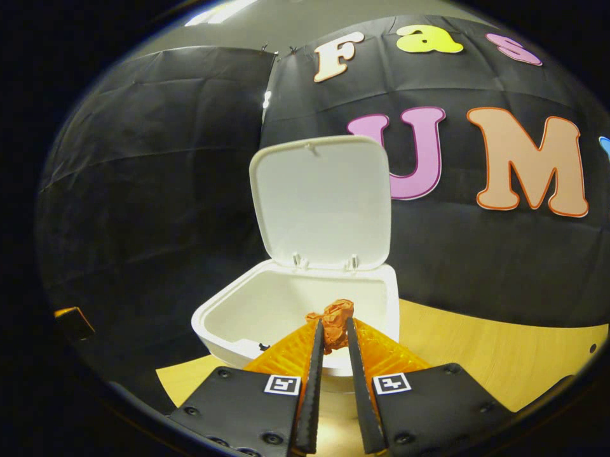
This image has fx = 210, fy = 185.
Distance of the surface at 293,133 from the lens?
78.1 centimetres

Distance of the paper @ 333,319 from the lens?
14.0 centimetres

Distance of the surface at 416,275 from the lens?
56.2 centimetres

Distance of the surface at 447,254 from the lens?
47.3 centimetres

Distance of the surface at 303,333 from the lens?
12.0 centimetres

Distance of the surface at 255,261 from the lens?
89.0 centimetres

